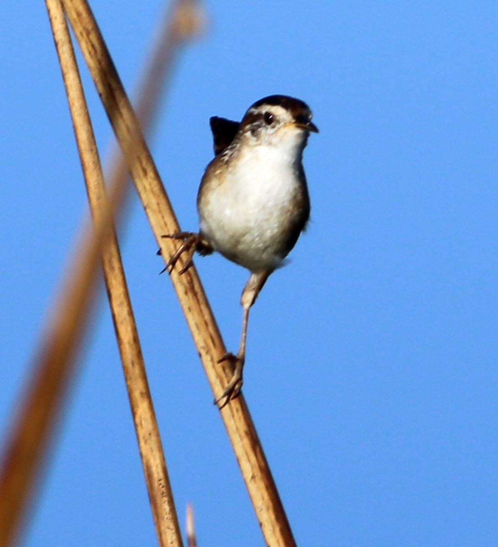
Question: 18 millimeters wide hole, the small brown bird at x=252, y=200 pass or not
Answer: no

